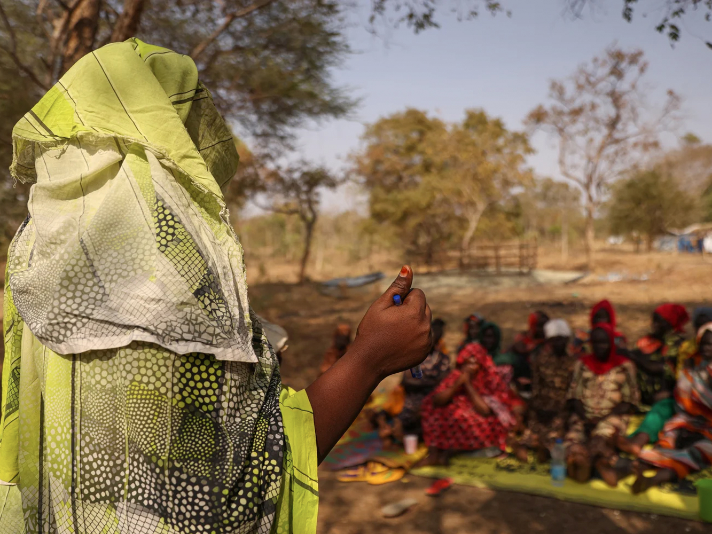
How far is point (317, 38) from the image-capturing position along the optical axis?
888 cm

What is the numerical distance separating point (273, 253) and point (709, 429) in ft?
92.7

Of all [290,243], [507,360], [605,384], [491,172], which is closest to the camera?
[605,384]

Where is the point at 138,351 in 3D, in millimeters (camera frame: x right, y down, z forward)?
(-299, 116, 764)

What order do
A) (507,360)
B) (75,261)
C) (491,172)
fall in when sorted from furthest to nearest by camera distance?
(491,172), (507,360), (75,261)

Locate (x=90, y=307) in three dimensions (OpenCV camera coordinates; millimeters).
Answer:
(-378, 58, 789)

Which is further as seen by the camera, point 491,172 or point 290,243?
point 290,243

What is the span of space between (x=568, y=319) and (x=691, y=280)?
7393 mm

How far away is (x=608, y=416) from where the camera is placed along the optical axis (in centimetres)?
481

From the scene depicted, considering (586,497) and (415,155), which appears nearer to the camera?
(586,497)

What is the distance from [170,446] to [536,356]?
18.0 ft

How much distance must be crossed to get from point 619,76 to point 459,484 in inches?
799

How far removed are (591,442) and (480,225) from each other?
20.8 meters

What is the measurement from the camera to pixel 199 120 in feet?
3.39

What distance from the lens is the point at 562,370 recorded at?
523 cm

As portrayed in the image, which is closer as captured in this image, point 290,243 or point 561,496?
point 561,496

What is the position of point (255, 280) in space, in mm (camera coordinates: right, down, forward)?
(-3337, 453, 18449)

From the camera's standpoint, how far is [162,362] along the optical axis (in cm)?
76

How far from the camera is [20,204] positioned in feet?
30.6

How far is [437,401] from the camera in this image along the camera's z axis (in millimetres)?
4923

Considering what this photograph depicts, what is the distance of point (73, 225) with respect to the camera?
83 cm

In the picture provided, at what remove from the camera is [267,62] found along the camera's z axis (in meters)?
8.90

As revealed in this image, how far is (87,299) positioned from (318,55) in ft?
29.9
